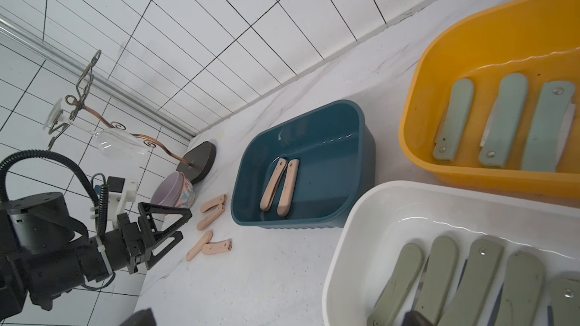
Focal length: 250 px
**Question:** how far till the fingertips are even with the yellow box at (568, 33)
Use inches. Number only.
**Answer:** 7.9

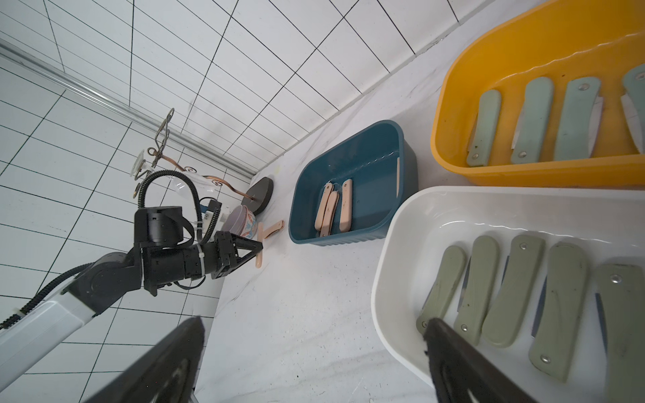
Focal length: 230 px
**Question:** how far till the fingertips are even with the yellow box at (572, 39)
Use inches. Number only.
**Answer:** 8.2

